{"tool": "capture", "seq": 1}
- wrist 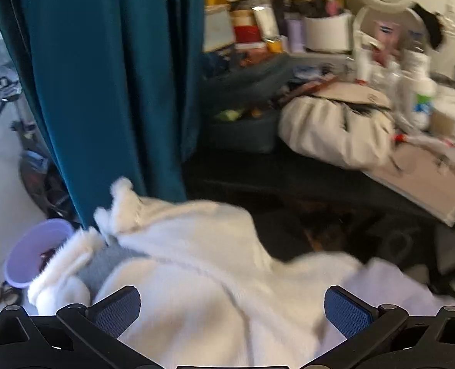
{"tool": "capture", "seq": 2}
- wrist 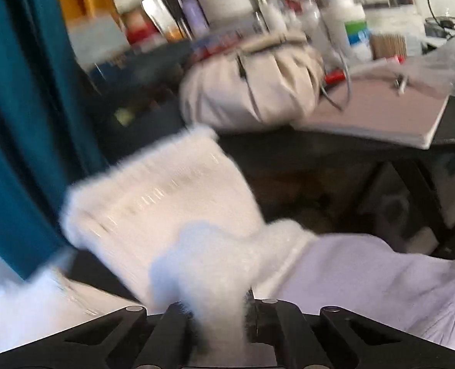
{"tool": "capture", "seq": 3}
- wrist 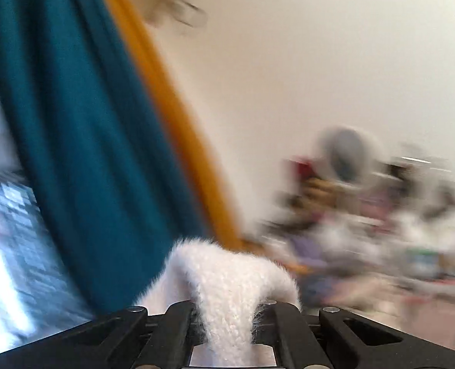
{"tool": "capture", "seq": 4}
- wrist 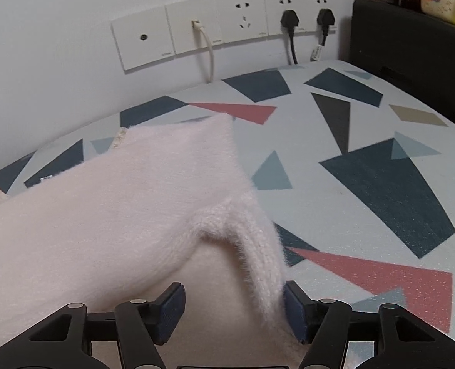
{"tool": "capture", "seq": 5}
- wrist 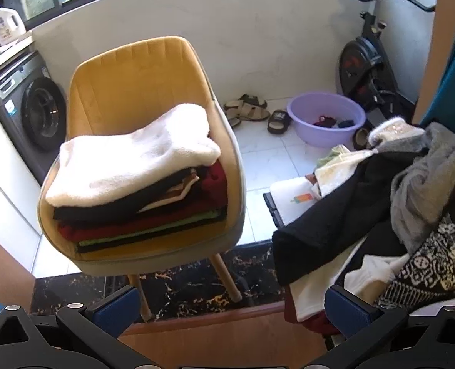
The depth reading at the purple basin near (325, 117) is 168.9 centimetres.
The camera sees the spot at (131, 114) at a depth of 81.9 centimetres.
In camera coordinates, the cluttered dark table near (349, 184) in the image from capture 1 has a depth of 44.4 centimetres.
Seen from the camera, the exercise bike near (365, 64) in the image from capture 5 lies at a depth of 137.7 centimetres.
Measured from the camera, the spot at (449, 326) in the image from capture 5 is 6.3 centimetres away.
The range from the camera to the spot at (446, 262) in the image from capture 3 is 55.6 centimetres.
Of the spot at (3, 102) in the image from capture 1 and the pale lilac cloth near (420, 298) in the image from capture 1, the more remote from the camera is the spot at (3, 102) in the image from capture 1.
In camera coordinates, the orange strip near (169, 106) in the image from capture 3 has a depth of 86.2 centimetres.
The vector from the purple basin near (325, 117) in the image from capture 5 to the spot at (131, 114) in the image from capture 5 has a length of 126.1 centimetres.
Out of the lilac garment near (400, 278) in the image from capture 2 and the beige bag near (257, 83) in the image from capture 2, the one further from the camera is the beige bag.
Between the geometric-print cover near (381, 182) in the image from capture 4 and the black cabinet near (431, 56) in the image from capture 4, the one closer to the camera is the geometric-print cover.
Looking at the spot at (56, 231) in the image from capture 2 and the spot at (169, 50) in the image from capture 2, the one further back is the spot at (169, 50) in the image from capture 2.
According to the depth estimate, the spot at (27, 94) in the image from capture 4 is 36.4 centimetres from the camera.
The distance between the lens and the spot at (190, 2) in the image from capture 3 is 105.4 centimetres.
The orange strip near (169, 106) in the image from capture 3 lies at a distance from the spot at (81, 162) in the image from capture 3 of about 44.9 centimetres.
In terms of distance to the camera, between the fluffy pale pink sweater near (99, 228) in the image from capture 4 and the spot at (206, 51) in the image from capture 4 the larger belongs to the spot at (206, 51) in the image from capture 4.
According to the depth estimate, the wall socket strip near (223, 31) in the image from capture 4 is 43.9 centimetres from the camera.
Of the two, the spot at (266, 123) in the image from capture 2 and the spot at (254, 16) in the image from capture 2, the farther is the spot at (254, 16) in the image from capture 2.
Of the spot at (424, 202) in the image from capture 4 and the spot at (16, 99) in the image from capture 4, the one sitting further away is the spot at (16, 99) in the image from capture 4.
